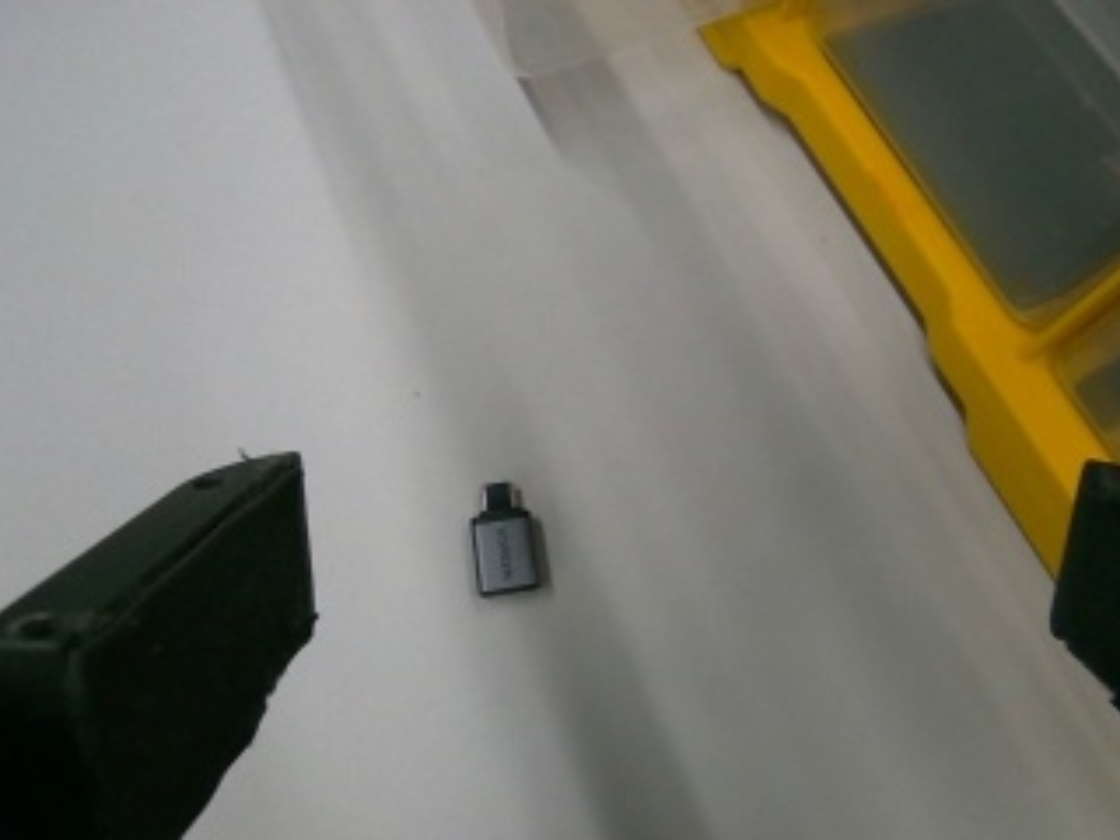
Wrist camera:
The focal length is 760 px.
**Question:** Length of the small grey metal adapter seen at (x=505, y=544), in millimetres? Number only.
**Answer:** 27

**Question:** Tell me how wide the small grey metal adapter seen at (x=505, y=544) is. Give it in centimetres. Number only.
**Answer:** 1.5

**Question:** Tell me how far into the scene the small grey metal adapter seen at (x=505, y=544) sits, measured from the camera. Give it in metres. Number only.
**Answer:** 0.178

